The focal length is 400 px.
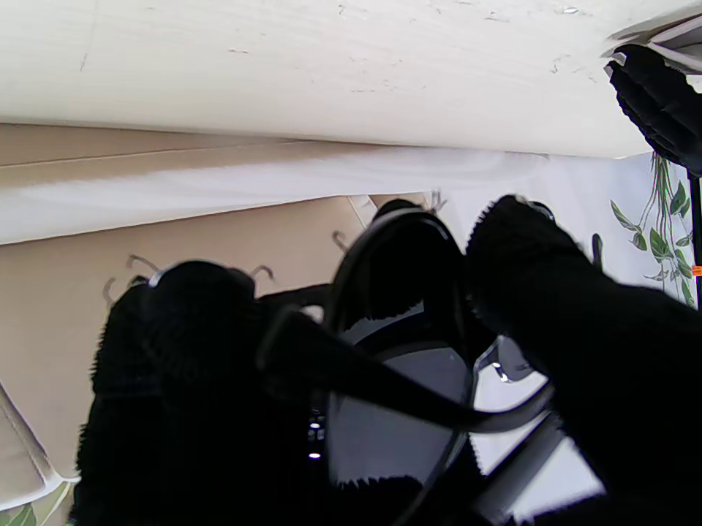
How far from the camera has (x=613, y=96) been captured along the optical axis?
1.414 ft

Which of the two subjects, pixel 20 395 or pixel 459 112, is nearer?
pixel 20 395

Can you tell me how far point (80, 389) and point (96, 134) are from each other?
23.2 centimetres

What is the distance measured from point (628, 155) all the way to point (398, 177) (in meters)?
0.62

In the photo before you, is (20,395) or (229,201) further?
(229,201)

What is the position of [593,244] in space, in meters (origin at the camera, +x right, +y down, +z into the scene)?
(0.456, -0.035, 0.744)

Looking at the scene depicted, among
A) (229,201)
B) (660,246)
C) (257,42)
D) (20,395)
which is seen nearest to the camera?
(257,42)

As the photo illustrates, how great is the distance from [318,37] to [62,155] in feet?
0.87

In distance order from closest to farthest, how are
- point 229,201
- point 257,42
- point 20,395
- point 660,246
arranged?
point 257,42 → point 20,395 → point 229,201 → point 660,246

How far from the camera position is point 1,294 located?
1.067ft

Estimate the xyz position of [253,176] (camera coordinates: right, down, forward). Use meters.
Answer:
(-0.107, -0.095, 0.438)

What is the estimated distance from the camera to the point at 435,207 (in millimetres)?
571

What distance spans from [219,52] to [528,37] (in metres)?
0.22

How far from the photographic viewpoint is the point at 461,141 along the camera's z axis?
0.57 metres

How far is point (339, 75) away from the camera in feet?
1.04

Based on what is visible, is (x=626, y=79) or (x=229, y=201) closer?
(x=626, y=79)

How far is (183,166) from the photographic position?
405 millimetres

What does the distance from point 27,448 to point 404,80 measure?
0.43m

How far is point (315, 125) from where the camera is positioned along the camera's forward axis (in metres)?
0.43

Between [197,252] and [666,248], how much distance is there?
971 mm

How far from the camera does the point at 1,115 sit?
1.004 feet

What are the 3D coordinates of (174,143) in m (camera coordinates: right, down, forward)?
(-0.179, -0.122, 0.407)

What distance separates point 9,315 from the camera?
32.5 centimetres
